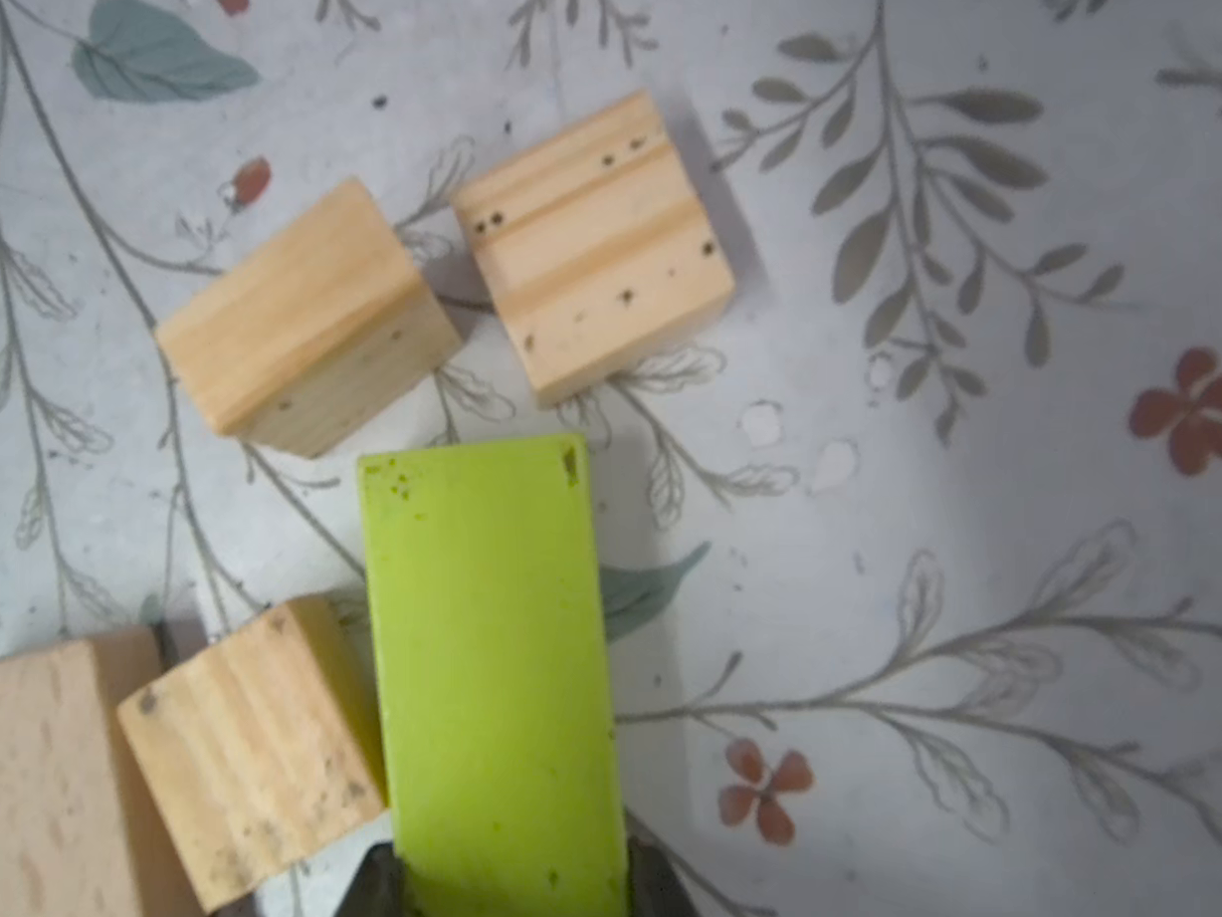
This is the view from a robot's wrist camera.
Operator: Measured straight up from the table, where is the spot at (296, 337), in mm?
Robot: 29 mm
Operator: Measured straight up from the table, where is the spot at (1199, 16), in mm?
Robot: 0 mm
